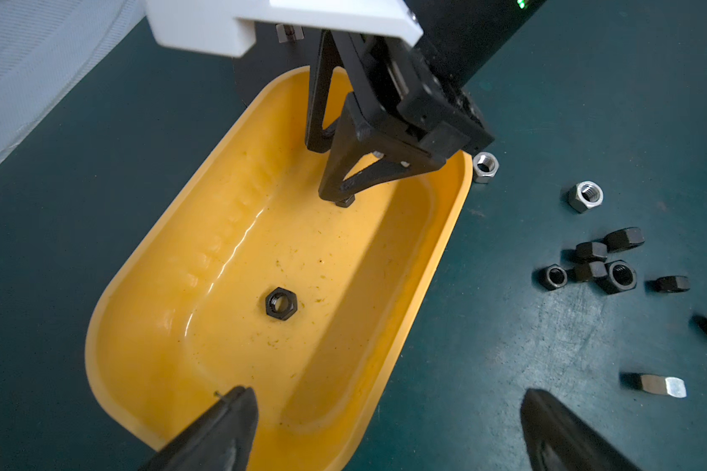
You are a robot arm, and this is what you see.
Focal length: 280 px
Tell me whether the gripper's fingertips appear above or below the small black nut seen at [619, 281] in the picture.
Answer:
In the picture, the gripper's fingertips are below the small black nut seen at [619, 281].
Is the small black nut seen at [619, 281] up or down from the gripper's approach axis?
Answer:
For pointing at the small black nut seen at [619, 281], the required vertical shift in the gripper's frame is down.
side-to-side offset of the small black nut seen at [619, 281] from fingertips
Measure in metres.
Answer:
Approximately 0.192 metres right.
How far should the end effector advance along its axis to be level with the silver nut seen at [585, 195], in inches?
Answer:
About 7.4 inches, forward only.
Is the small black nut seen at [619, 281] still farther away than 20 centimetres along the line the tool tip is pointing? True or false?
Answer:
False.
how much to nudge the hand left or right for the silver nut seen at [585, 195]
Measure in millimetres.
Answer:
Roughly 181 millimetres right for the silver nut seen at [585, 195].
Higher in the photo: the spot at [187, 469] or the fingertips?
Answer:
In the photo, the fingertips appear higher than the spot at [187, 469].
